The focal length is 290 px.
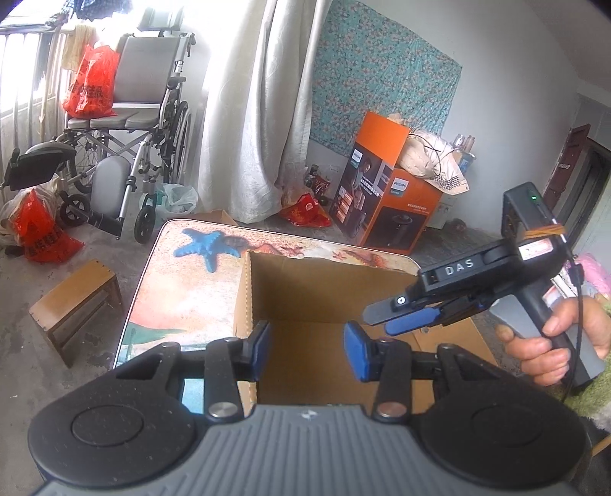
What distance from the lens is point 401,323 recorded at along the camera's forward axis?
0.212m

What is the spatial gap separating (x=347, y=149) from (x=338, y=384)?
6.369 feet

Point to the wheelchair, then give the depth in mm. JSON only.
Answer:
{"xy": [153, 95], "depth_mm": 1200}

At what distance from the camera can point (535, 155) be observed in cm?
240.8

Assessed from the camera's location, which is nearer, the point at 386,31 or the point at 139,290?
the point at 139,290

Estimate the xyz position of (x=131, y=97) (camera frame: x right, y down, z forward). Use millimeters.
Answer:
(-973, -902, 1156)

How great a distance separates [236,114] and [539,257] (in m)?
1.248

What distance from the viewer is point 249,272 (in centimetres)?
29.9

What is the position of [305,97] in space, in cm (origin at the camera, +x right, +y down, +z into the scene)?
(-1.3, -74.0, 114.8)

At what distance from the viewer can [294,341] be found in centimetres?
38.9

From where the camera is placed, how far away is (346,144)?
6.476 feet

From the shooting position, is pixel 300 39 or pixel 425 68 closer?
pixel 300 39

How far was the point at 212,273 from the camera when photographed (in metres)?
0.444

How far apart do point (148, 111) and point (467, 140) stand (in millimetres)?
2286

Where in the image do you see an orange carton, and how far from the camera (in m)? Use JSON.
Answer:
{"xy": [382, 206], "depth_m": 1.471}

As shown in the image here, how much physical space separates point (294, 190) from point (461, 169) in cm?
148.0

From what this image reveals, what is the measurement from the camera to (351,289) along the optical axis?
40.1cm

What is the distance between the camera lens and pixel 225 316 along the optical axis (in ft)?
1.269

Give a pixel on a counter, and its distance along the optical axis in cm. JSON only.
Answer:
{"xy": [183, 282], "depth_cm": 40.9}

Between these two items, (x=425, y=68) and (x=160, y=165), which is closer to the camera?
(x=160, y=165)
